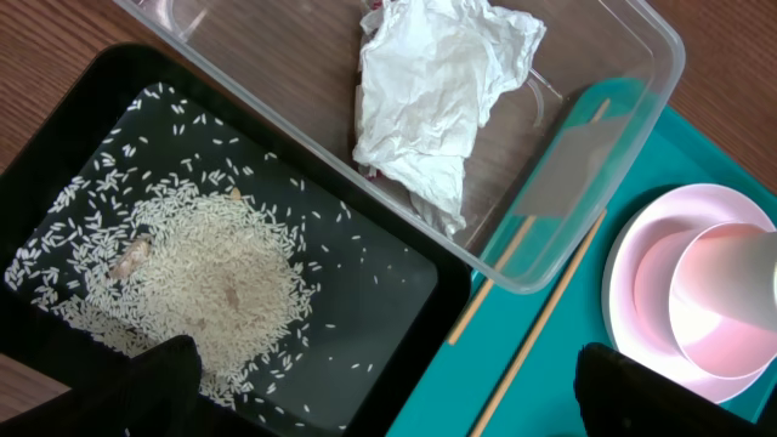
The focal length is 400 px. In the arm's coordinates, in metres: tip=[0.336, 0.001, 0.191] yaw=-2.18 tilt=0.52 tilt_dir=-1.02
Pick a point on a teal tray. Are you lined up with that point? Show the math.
Teal tray: pixel (681, 159)
Spot straight below the gripper: (329, 270)
Gap right in the image ≈ 0.309 m
Gap up in the image ≈ 0.092 m
Image right, in the arm's axes = (cos(yaw), sin(yaw)) = (cos(-2.18), sin(-2.18)) = (-0.572, -0.820)
Image up, in the arm's axes = (-sin(yaw), cos(yaw)) = (0.820, -0.572)
Move = gap right × image right + gap up × image up = 0.309 × (-0.572, -0.820) + 0.092 × (0.820, -0.572) = (-0.101, -0.306) m
New position = tip + move = (0.336, 0.001) + (-0.101, -0.306) = (0.235, -0.305) m
Distance to move = √((-0.101)² + (-0.306)²) = 0.322 m
Lined up (within 0.02 m)? 0.322 ≥ 0.02, so no
